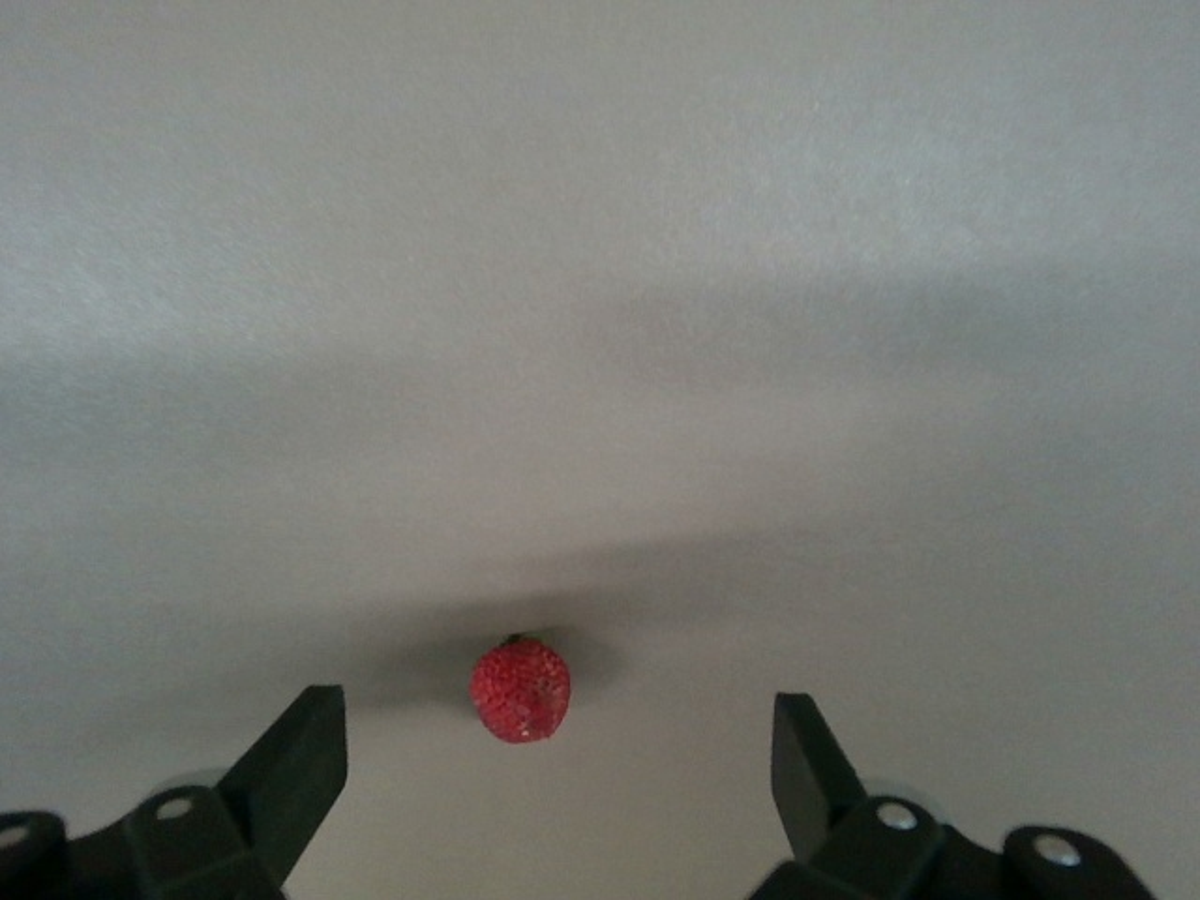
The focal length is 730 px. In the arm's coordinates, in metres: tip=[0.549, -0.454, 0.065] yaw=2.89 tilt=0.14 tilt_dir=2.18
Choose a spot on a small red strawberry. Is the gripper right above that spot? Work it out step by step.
Small red strawberry: at (518, 679)
Going straight down, the gripper lands at: (550, 613)
Offset right in the image: about -0.010 m
Offset up in the image: about -0.010 m
Image right, in the arm's axes = (cos(yaw), sin(yaw)) = (cos(2.89), sin(2.89)) = (-0.969, 0.249)
Image up, in the arm's axes = (-sin(yaw), cos(yaw)) = (-0.249, -0.969)
Move = offset right * image right + offset up * image up = -0.010 * (-0.969, 0.249) + (-0.010) * (-0.249, -0.969) = (0.012, 0.007) m
Goal = tip + move = (0.549, -0.454) + (0.012, 0.007) = (0.561, -0.447) m
Length of the move = sqrt(0.012^2 + 0.007^2) = 0.014 m
Lined up (within 0.02 m)? 0.014 < 0.02, so yes
